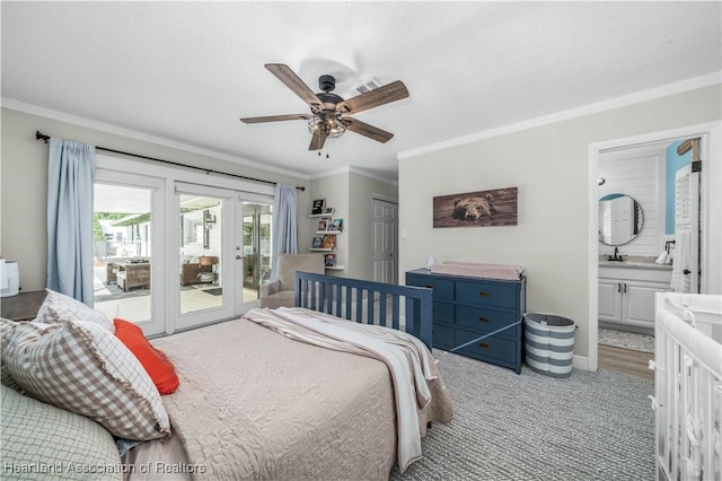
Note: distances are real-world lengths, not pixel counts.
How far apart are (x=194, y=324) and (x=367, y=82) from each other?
3.64m

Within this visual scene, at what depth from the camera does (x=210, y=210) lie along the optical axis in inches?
154

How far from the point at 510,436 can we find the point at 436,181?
2.69 metres

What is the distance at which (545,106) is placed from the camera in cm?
254

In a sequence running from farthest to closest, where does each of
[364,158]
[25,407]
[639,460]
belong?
[364,158]
[639,460]
[25,407]

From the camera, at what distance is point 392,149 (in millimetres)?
3678

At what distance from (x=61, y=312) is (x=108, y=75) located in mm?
1914

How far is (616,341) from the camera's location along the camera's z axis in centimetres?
310

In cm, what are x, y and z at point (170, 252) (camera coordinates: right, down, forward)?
(-238, 15, 339)

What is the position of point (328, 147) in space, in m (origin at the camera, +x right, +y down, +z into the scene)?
(-0.43, -1.24, 3.61)

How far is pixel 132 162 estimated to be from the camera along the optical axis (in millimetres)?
3082

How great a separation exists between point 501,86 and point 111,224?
4.23 meters

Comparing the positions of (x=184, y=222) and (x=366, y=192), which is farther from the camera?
(x=366, y=192)

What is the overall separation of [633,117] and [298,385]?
10.9 feet

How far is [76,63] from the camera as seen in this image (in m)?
1.91

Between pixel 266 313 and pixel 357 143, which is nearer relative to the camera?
pixel 266 313

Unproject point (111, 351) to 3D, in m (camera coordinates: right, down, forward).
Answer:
(-0.81, 0.36, 0.87)

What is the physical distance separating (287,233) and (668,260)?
5.15 metres

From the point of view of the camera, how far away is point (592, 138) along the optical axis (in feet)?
8.18

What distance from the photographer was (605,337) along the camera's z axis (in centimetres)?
324

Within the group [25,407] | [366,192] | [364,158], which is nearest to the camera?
[25,407]

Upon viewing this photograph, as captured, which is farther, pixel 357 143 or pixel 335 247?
pixel 335 247

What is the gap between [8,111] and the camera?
242 cm
